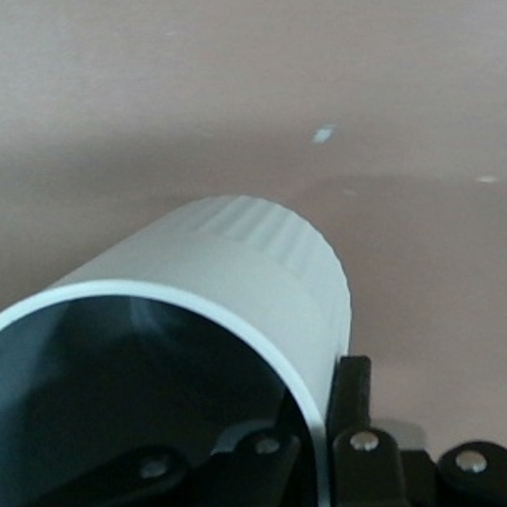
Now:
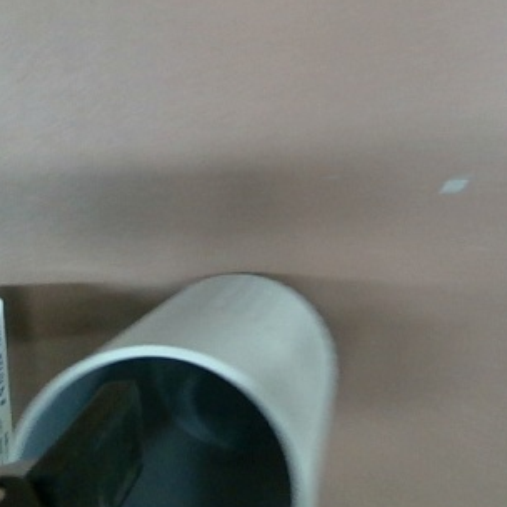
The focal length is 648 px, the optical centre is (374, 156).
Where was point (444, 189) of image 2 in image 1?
[312, 138]
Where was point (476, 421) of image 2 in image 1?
[358, 349]
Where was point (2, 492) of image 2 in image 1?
on the gripper
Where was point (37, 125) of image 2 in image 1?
out of view
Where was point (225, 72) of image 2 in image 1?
[100, 42]
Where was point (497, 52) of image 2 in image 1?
[350, 6]
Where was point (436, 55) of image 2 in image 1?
[293, 13]
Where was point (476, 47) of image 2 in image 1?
[330, 3]
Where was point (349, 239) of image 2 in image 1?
[228, 191]
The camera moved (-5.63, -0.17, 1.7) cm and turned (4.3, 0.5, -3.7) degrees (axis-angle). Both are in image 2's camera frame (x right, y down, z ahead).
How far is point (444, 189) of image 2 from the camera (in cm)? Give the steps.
In image 1: (312, 138)
Lens distortion: small
Corrected for the turn = (312, 138) rotated by (-4.3, -0.5, 3.7) degrees = (306, 182)
Disparity in x = 306 − 444 = -138 px
Pixels from centre = 306 − 374 = -68 px
Depth = (focal length × move right − pixels from centre × move ahead) ÷ disparity = (648 × (-5.63) − (-68) × 1.7) ÷ (-138) = (-3648.24 − (-115.6)) ÷ (-138) = -3532.64 ÷ (-138) = 25.6 cm
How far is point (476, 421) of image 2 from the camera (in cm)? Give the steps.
In image 1: (358, 349)
Lens distortion: small
Corrected for the turn = (358, 349) rotated by (-4.3, -0.5, 3.7) degrees = (338, 402)
Disparity in x = 338 − 476 = -138 px
Pixels from centre = 338 − 374 = -36 px
Depth = (focal length × move right − pixels from centre × move ahead) ÷ disparity = (648 × (-5.63) − (-36) × 1.7) ÷ (-138) = (-3648.24 − (-61.2)) ÷ (-138) = -3587.04 ÷ (-138) = 26.0 cm
